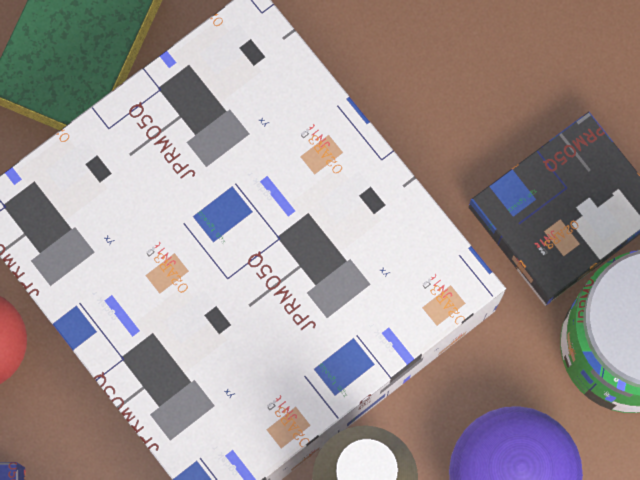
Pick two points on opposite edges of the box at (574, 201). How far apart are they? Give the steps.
Actual size ≈ 9.0 cm
Edges: (505, 254), (628, 161)
Size in pixels = √((628 − 505)² + (254 − 161)²) = 154 px
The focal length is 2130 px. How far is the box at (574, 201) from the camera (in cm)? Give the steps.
Depth = focal length × actual size ÷ size in pixels = 2130 × 9.0 ÷ 154 = 124.5 cm
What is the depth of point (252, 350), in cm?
116.0
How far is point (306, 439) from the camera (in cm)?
115.1
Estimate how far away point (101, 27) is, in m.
1.246
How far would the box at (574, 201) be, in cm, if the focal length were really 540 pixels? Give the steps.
Depth = focal length × actual size ÷ size in pixels = 540 × 9.0 ÷ 154 = 31.6 cm
